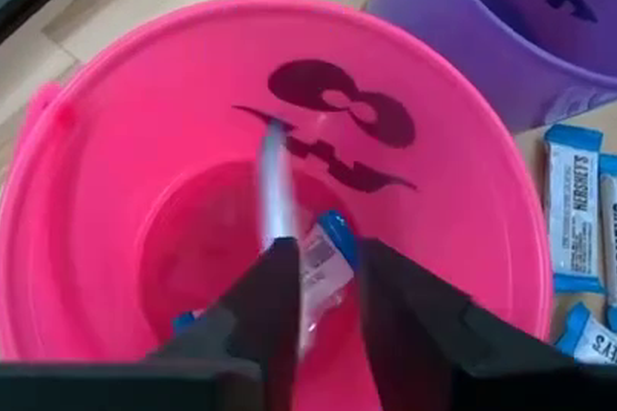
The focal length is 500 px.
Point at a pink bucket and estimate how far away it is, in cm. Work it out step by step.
Location: (97, 121)
Opposite edges: (7, 188), (520, 161)
Apparent size = √((520 − 7)² + (188 − 161)²) = 514 px
Real size ≈ 14.0 cm
Distance from the camera = focal length × real size ÷ apparent size = 500 × 14.0 ÷ 514 = 13.6 cm
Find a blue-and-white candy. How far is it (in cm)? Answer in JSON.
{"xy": [331, 241], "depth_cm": 23.1}
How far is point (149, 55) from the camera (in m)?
0.14
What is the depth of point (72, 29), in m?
0.26
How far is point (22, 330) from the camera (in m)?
0.12
